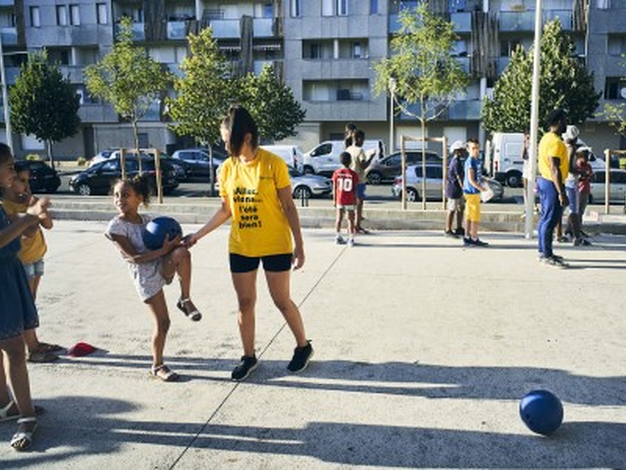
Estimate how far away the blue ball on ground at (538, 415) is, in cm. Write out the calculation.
Endpoints: (541, 389), (541, 435)
Real size ≈ 26.8 cm
Size in the image = 435 - 389 = 46 px
Focal length ≈ 540 px
Depth = focal length * real size / size in the image = 540 * 26.8 / 46 = 314.6 cm
